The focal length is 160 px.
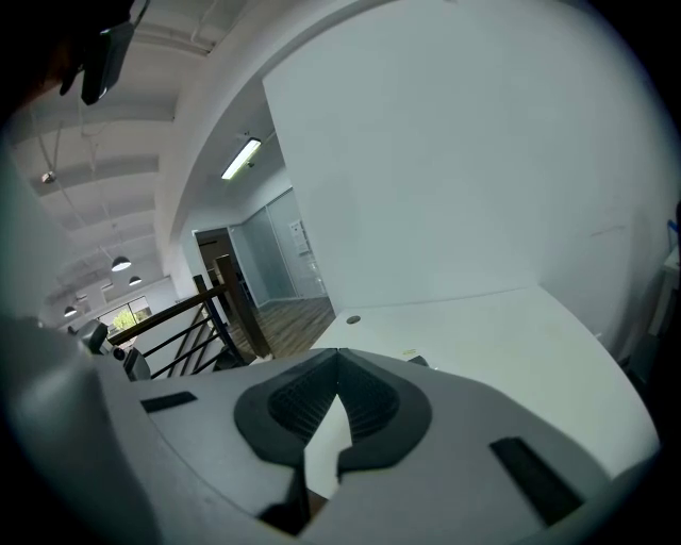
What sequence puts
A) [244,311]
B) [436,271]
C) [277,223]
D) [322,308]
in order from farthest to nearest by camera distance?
[277,223], [322,308], [244,311], [436,271]

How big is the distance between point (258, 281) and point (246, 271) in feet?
1.525

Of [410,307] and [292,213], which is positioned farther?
[292,213]

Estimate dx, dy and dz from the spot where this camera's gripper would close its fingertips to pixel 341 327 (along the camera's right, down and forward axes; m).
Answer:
(0.014, 0.156, 0.465)

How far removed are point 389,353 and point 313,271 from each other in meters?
3.570

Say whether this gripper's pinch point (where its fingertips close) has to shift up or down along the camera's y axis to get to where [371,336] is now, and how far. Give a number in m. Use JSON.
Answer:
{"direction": "down", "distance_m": 0.148}

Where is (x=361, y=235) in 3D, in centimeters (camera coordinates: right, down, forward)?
(8.0, -12.7, 56.7)

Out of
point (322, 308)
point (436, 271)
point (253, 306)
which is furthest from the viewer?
point (253, 306)

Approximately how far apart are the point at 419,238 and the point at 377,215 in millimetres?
161

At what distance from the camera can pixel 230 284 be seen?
1.495 m

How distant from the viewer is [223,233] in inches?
163.52

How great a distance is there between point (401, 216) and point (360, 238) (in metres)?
0.165

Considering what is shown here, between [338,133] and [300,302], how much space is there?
3.752m

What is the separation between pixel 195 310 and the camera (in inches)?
91.44

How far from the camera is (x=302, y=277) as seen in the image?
4.053 metres

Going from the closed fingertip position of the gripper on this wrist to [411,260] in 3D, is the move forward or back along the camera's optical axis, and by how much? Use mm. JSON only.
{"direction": "forward", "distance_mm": 408}

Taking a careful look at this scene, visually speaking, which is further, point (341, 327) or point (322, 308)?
point (322, 308)

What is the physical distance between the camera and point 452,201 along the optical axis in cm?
39.5

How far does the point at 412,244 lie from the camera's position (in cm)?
49.6

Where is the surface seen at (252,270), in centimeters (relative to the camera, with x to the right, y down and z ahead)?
(-266.1, 0.1, 457.8)

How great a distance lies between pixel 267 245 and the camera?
4216 millimetres

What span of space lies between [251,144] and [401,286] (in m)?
3.285

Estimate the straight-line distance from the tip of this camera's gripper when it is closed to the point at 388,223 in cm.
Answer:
48.7

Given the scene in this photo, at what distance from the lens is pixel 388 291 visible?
1.923ft

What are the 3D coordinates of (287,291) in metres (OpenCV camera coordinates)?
(-1.456, 0.577, 4.402)

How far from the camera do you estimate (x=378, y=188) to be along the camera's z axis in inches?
19.11

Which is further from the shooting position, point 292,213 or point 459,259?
point 292,213
